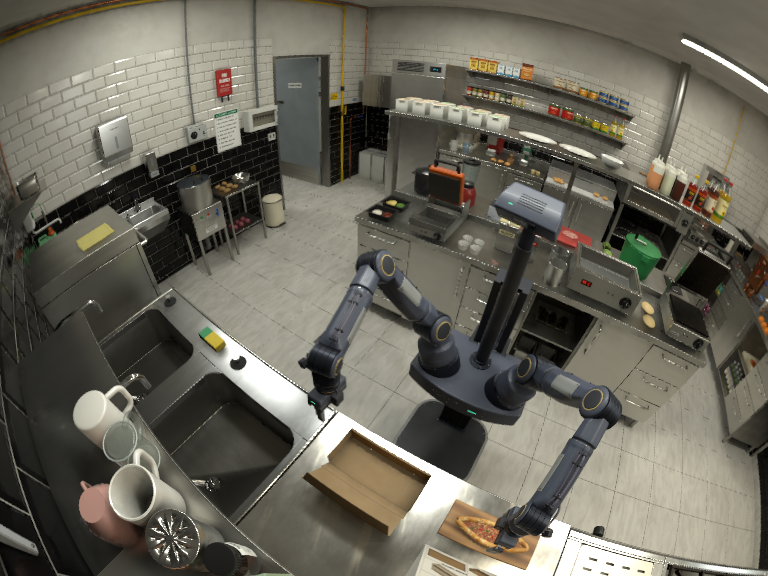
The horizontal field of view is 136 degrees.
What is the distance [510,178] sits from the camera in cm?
353.1

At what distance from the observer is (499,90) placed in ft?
11.724

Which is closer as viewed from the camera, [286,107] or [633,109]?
[633,109]

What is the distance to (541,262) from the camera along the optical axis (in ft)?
6.288

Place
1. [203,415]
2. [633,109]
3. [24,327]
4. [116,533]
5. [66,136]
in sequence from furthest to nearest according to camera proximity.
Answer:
[633,109]
[66,136]
[203,415]
[24,327]
[116,533]

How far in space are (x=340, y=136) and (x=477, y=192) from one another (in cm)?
226.5

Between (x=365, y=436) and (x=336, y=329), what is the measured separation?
447 millimetres

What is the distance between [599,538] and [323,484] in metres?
0.956

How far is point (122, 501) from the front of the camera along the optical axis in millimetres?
253

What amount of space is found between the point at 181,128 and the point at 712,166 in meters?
6.127

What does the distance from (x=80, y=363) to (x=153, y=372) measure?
3.698ft

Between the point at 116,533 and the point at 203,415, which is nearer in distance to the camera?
the point at 116,533

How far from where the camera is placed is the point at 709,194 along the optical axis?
3.694ft

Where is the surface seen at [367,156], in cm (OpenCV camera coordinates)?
(-26.4, -210.8, 488.7)

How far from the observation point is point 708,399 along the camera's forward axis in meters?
1.951

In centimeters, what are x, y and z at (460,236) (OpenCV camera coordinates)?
(50.8, -34.2, 208.7)

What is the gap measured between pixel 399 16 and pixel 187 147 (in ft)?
11.570

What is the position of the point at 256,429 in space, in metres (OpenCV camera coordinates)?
(-0.557, 0.618, 1.244)

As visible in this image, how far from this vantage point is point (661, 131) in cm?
261.8

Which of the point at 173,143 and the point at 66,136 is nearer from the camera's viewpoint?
the point at 66,136

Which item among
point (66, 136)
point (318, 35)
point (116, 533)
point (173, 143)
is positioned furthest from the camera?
point (318, 35)

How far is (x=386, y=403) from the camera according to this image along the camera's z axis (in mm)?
2104

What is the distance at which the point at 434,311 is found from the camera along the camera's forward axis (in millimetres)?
1054
